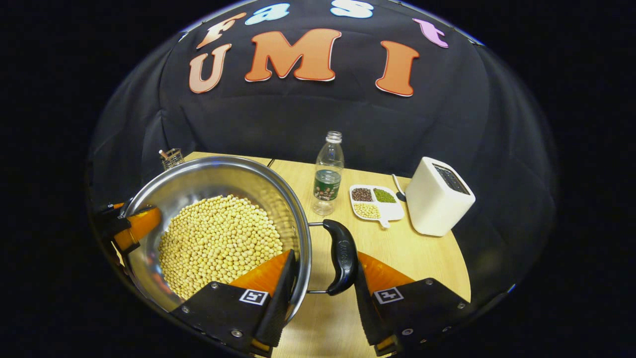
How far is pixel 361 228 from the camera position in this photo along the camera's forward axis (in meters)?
0.367

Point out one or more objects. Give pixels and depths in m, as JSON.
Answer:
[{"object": "worktop", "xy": [412, 253], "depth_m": 0.297}]

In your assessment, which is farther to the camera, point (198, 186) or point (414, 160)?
point (414, 160)

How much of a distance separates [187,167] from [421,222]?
517 millimetres

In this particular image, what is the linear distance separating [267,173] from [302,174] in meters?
0.385

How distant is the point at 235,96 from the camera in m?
0.491

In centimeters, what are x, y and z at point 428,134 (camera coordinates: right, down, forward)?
(47.5, -24.0, 54.4)

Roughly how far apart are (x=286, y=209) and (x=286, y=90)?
55.2 centimetres

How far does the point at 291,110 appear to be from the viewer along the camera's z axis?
0.555 metres

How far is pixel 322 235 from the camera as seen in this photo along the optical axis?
0.346 metres

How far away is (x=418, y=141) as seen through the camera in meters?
0.574

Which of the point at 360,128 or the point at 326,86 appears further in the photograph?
the point at 360,128

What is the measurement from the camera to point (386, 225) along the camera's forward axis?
0.356 metres

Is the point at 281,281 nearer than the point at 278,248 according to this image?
Yes

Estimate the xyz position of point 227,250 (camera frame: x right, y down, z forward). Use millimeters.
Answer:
(-114, 95, 157)

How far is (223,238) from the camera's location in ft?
0.555

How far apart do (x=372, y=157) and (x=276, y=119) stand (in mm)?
444

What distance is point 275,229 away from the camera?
0.630 feet
